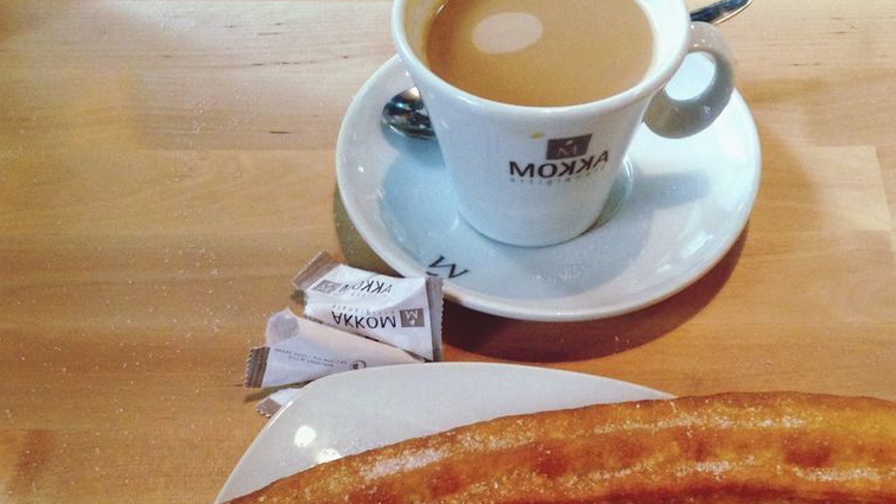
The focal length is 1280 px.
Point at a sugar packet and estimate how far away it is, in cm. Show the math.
Position in the image: (312, 352)
Endpoints: (247, 356), (413, 355)
Size in pixels = sqrt((413 - 247)^2 + (356 - 355)^2) = 166 px
Physical size ≈ 5.4 cm
Depth = focal length * physical size / size in pixels = 1280 * 5.4 / 166 = 41.6 cm
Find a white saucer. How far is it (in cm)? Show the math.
Position in the image: (584, 269)
Endpoints: (347, 209), (748, 215)
Size in pixels = sqrt((748 - 347)^2 + (215 - 209)^2) = 401 px
Physical size ≈ 13.7 cm
Depth = focal length * physical size / size in pixels = 1280 * 13.7 / 401 = 43.7 cm
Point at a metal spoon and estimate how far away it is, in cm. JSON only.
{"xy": [419, 115], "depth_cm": 45.1}
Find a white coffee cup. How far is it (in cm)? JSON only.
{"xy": [551, 142], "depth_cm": 38.2}
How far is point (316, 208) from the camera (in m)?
0.47
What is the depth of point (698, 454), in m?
0.37
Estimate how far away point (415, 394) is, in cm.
39.6
